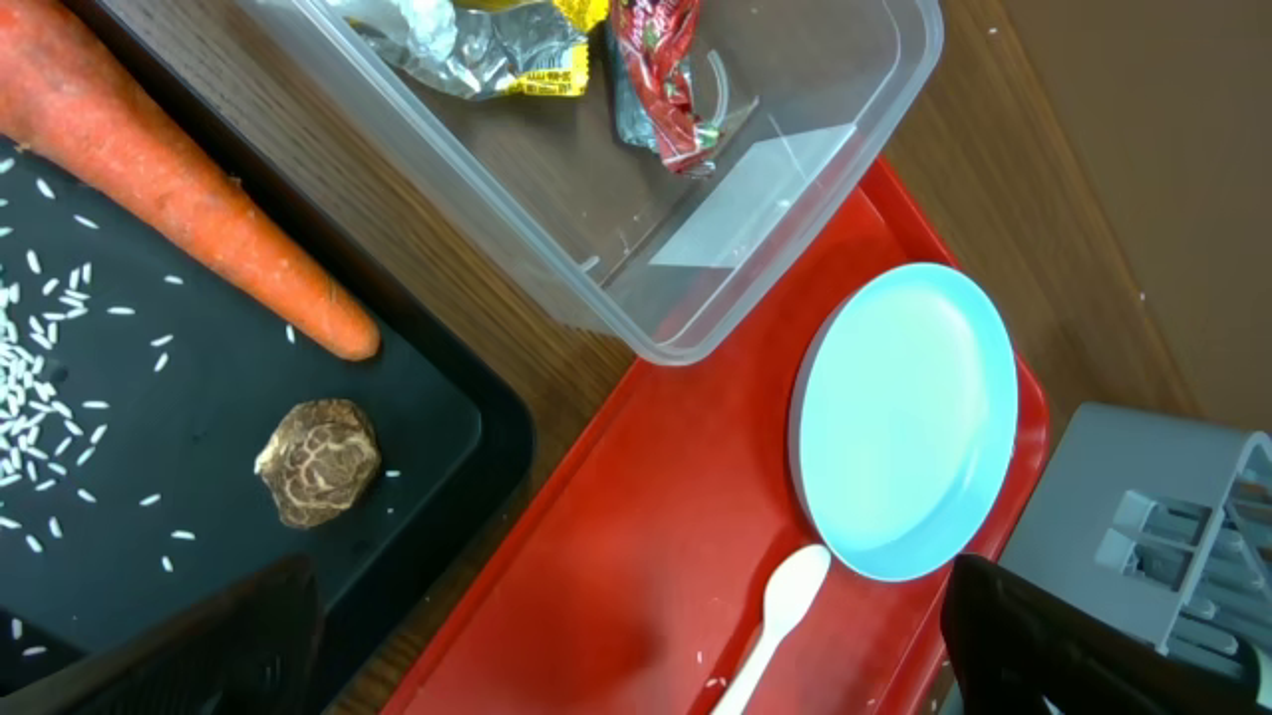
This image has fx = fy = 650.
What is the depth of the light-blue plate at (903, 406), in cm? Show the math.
True span: about 18.4 cm
Opposite edges: (903, 267), (903, 578)
Apparent span = 578 - 267 = 311 px
Depth = focal length * true span / apparent span = 650 * 18.4 / 311 = 38.5 cm
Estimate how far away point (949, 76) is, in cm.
39.8
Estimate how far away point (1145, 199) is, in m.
0.46
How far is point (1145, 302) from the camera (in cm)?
52.8
